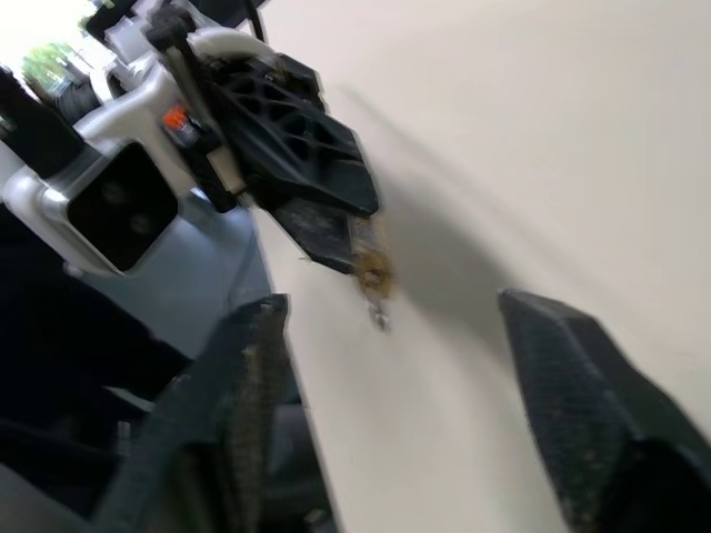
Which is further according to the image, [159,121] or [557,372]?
[159,121]

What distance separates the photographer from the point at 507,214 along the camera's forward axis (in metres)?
0.229

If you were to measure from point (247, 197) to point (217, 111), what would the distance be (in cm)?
4.1

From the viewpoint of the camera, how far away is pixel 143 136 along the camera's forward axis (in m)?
0.170

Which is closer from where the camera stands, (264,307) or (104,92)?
(264,307)

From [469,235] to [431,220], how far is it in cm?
2.8

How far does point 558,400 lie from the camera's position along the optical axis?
7.5cm

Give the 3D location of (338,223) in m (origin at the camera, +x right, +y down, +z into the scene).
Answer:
(-0.004, -0.015, 0.153)

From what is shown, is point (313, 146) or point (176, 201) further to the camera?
point (176, 201)

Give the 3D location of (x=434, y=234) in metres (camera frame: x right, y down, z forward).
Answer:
(0.048, -0.018, 0.246)

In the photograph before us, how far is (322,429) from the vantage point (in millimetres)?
214

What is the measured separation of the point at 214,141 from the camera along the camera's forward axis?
0.162 metres

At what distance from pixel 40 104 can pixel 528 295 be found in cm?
15.4

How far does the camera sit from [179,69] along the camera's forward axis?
0.143m

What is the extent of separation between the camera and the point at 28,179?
0.472ft

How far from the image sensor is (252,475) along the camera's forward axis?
0.070 m

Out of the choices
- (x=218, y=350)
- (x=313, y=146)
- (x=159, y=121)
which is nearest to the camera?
(x=218, y=350)

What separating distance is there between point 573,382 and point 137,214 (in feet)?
0.502

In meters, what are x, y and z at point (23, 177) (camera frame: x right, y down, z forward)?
(-0.108, -0.030, 0.144)

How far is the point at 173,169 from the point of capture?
180 millimetres

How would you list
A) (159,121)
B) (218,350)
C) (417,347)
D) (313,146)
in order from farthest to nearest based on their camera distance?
(417,347) → (159,121) → (313,146) → (218,350)

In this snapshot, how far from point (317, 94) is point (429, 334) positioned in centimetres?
12.0
